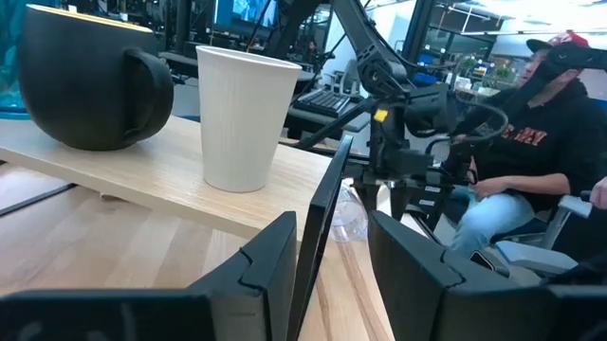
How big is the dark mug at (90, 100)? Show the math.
Real size ≈ 10.7 cm
Endpoints: (81, 148), (107, 19)
Size in pixels = sqrt((107 - 81)^2 + (148 - 19)^2) = 132 px
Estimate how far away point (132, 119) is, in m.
0.25
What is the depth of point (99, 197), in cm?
46.7
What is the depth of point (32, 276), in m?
0.31
